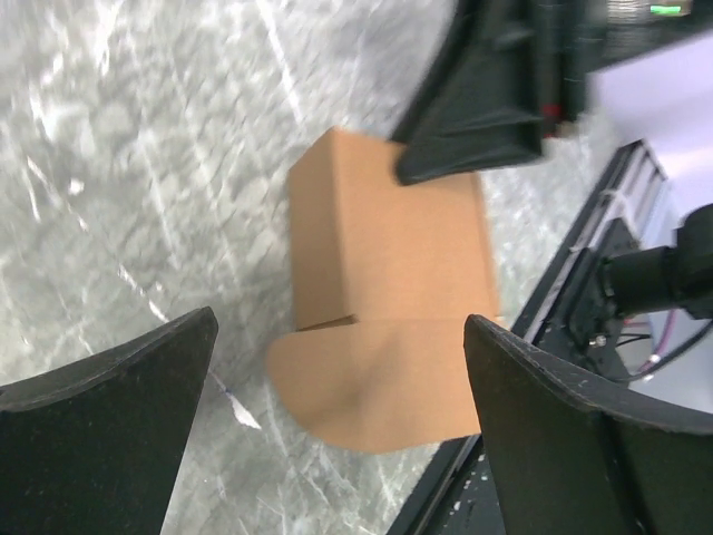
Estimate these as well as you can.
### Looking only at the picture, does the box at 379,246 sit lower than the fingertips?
No

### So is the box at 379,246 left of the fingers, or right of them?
Right

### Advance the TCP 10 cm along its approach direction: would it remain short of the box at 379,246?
No

